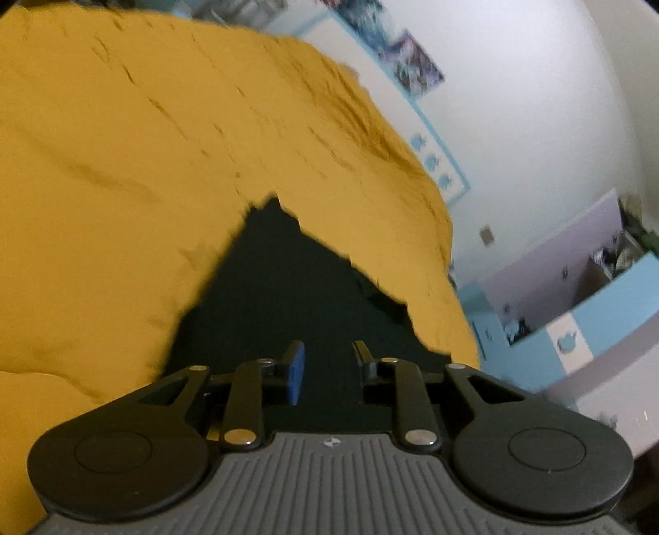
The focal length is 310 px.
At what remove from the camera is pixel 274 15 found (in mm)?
1375

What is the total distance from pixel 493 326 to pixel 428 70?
1.845 metres

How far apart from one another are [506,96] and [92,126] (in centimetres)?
229.3

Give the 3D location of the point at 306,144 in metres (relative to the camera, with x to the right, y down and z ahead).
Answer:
(-0.069, -0.368, 0.809)

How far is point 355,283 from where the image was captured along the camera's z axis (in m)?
0.511

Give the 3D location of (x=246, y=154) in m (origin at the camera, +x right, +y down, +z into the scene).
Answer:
(-0.144, -0.206, 0.480)

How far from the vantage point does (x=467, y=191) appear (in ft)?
6.739

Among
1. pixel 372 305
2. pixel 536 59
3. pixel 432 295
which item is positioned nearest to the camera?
pixel 372 305

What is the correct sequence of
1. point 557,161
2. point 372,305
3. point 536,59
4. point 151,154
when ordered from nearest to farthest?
point 151,154 → point 372,305 → point 536,59 → point 557,161

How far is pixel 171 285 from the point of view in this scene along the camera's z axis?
23.3cm

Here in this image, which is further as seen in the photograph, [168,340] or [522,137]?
[522,137]

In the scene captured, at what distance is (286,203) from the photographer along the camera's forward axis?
507mm

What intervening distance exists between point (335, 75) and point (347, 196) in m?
1.026

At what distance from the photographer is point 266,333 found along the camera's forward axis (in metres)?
0.272

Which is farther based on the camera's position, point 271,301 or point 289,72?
point 289,72

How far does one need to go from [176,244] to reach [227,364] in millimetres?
129

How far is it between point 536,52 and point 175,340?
251.6 cm

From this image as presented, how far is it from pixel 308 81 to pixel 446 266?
1292 mm

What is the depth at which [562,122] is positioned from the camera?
1588 millimetres

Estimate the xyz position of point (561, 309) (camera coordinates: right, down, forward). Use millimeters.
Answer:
(1936, 282, 2057)

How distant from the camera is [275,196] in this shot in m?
0.439

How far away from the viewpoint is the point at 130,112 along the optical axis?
11.13 inches
